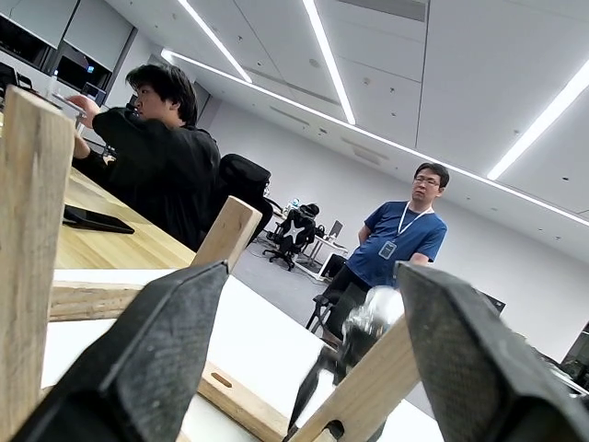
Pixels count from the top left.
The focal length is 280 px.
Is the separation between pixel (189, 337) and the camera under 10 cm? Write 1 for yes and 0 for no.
1
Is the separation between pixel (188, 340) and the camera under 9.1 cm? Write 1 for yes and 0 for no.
1
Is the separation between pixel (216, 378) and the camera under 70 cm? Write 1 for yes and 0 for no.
1
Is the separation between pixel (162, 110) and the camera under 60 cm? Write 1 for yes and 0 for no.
0
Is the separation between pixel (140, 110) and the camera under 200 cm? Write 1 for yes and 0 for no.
1
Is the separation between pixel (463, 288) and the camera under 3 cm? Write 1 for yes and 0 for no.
0
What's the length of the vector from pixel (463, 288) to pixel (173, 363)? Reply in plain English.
7.1 cm or so.
